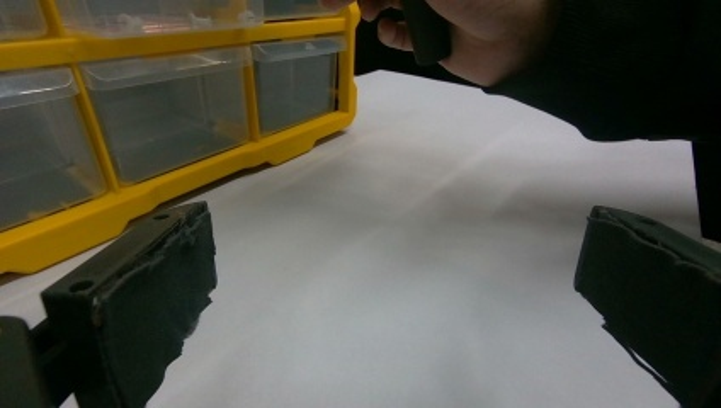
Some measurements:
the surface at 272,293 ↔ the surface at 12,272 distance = 6 in.
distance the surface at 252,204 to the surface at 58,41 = 6 in.
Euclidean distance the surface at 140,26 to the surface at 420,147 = 11 in.
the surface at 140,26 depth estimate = 9 in.
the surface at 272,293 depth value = 8 in.
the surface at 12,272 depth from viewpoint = 8 in.
